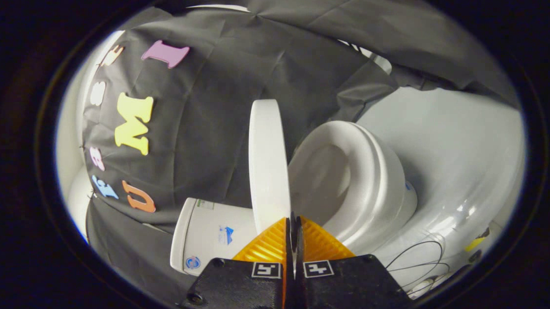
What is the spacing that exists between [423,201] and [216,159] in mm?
1071

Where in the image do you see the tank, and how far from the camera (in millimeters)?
(204, 237), 398 millimeters

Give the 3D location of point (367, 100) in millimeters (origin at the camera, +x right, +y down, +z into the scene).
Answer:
(540, -374, 769)

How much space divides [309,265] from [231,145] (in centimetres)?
92.5

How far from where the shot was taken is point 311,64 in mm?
720

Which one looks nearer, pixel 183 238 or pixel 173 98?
pixel 183 238

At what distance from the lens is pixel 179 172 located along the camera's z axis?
35.49 inches

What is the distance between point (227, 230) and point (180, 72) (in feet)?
3.022

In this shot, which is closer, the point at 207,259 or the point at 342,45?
the point at 207,259

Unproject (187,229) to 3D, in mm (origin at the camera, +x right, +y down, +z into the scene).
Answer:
(-290, 271, 393)

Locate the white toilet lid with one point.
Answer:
[267, 163]

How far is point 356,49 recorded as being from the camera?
56.6cm

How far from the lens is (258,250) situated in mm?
87

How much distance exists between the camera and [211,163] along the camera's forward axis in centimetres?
94.6

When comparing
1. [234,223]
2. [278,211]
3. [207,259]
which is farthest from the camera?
[234,223]

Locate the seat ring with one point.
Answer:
(362, 173)

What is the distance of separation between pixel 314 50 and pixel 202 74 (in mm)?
621

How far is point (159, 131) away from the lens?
754 millimetres

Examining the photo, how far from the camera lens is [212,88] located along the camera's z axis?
75.9 centimetres

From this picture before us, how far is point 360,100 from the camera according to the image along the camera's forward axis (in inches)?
31.35
